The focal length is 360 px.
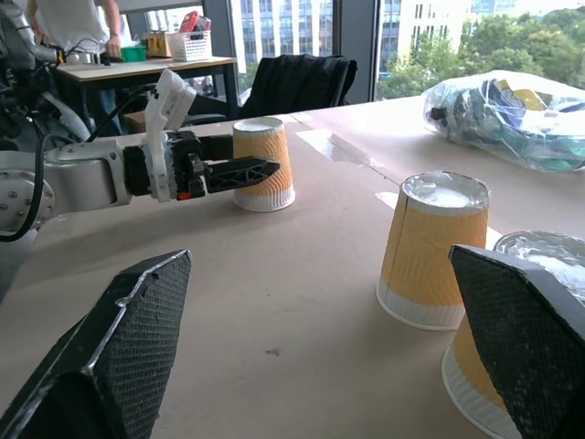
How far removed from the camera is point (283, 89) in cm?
114.0

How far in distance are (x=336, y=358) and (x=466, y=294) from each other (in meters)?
0.140

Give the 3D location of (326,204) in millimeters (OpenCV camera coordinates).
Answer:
(42, -16, 391)

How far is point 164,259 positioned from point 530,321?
80mm

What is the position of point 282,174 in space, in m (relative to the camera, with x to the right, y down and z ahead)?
(-0.005, -0.046, 0.373)

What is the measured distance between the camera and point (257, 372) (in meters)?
0.213

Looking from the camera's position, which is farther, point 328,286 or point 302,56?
point 302,56

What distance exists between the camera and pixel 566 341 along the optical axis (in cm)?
6.1

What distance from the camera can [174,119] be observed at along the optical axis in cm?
31.6

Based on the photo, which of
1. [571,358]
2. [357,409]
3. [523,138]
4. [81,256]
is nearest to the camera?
[571,358]

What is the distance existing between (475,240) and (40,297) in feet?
1.045

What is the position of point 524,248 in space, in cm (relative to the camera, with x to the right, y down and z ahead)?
(11.1, 1.4, 16.9)

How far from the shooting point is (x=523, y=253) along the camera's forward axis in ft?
0.544

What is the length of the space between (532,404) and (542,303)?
0.020m

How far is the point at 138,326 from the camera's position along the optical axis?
70 millimetres

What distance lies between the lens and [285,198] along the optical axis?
0.386 meters

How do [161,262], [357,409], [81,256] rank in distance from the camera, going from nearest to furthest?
[161,262]
[357,409]
[81,256]

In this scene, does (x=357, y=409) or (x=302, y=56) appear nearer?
(x=357, y=409)

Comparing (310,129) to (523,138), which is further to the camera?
(310,129)

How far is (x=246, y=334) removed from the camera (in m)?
0.239

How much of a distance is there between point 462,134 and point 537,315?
0.524 m

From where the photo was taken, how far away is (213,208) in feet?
1.322

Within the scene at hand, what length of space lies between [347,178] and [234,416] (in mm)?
316
